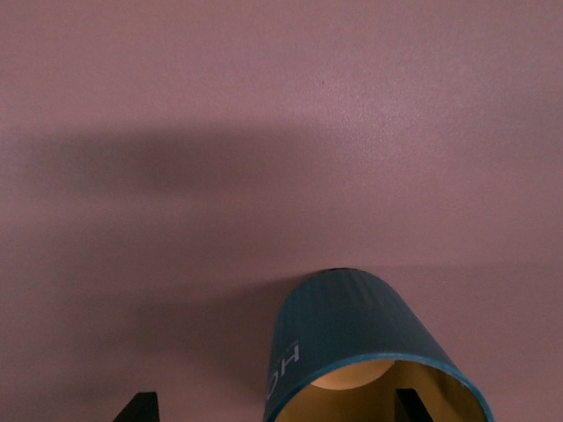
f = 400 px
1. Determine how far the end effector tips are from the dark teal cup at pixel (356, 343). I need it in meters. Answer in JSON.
{"answer_m": 0.048}
